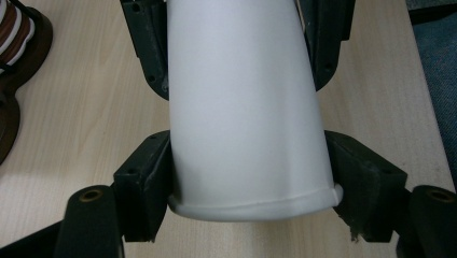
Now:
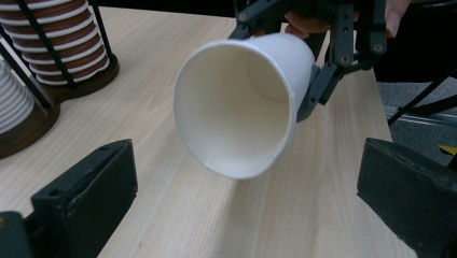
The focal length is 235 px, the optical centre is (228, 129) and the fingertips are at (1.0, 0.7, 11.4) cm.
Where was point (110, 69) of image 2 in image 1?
[40, 31]
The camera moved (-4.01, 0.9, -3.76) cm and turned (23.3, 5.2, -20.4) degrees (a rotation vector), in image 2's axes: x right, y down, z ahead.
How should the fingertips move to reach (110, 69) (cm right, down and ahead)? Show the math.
Match in image 1: (40, 31)
Lens distortion: small
With the camera's turn undone = (40, 31) rotated by (-23.3, -5.2, 20.4) degrees = (59, 69)
Parallax in x = 59 − 110 = -51 px
Pixels from centre = 59 − 228 = -169 px
Depth = (focal length × move right − pixels from centre × move ahead) / parallax = (235 × (-4.01) − (-169) × (-3.76)) / (-51) = (-942.35 − 635.44) / (-51) = -1577.79 / (-51) = 30.9 cm
Right of the camera ≈ -15.6 cm
Down from the camera ≈ -8.0 cm
From the fingertips = (right, down, depth) − fingertips = (-15.6, -8.0, 30.9) − (1.0, 0.7, 11.4) = (-16.6, -8.7, 19.5) cm
Between the fingers? no
